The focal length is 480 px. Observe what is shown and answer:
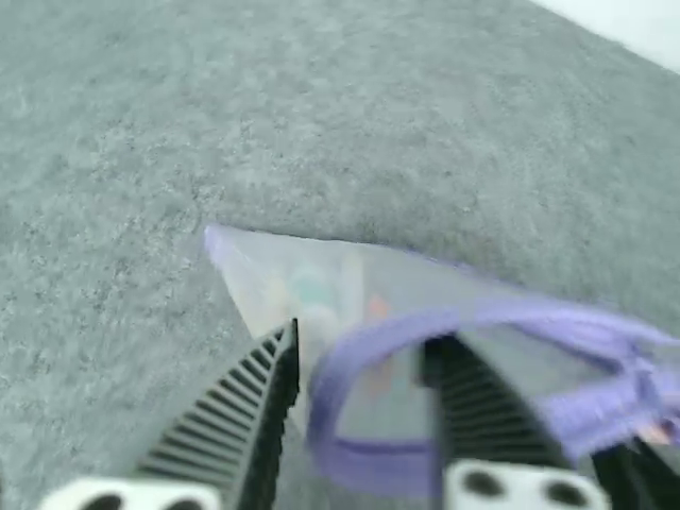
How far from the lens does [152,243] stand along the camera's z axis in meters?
0.294

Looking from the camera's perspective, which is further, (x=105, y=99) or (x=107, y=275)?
(x=105, y=99)

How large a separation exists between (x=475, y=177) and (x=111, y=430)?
0.974 ft

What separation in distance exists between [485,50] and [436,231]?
16.9 cm

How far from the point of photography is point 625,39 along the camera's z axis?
441 mm

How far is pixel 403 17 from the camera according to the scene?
1.267 feet

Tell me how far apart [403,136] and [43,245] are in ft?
0.816

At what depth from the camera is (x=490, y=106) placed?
38.9 cm

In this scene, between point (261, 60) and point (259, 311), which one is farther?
point (261, 60)

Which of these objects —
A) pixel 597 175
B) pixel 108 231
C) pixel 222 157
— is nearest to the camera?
pixel 108 231

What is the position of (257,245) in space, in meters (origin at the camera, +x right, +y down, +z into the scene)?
(-0.050, -0.006, 0.300)

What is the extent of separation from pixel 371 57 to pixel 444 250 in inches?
6.23

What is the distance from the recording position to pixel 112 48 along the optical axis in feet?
1.042

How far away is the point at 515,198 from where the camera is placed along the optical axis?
37.4 centimetres

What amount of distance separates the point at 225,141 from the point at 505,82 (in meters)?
0.237

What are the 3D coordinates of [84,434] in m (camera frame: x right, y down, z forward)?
(-0.138, 0.097, 0.262)

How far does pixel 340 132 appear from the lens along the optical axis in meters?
0.347

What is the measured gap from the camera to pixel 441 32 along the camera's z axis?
39.3 cm

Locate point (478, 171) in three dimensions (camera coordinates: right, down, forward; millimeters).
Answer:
(109, -65, 371)

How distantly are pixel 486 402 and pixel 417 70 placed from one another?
0.334 m

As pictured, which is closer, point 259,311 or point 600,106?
point 259,311

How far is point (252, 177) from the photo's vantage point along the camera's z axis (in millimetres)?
322

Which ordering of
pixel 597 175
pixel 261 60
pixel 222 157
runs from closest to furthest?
pixel 222 157
pixel 261 60
pixel 597 175
